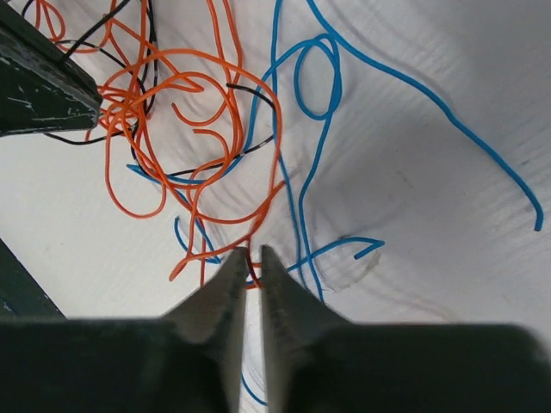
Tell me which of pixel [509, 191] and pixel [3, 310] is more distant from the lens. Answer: pixel [3, 310]
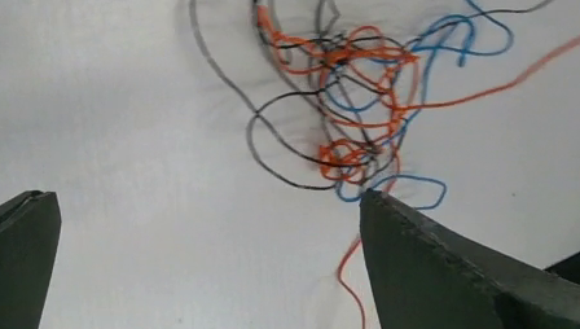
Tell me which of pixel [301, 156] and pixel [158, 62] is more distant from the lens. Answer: pixel [301, 156]
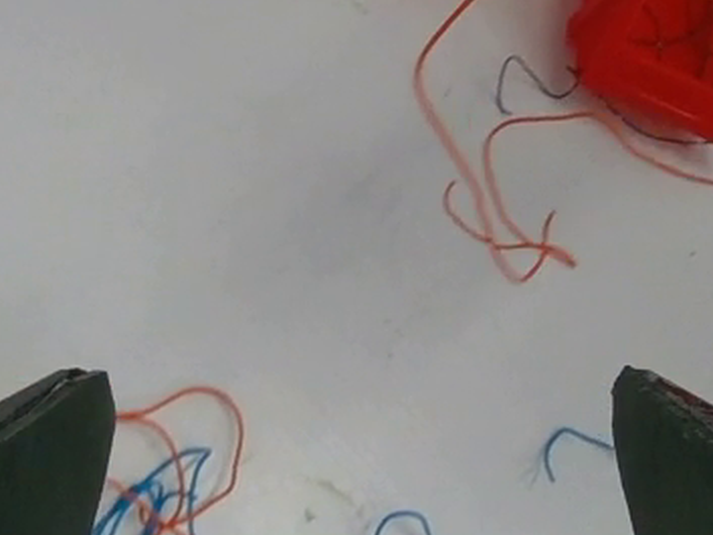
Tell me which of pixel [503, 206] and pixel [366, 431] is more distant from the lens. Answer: pixel [503, 206]
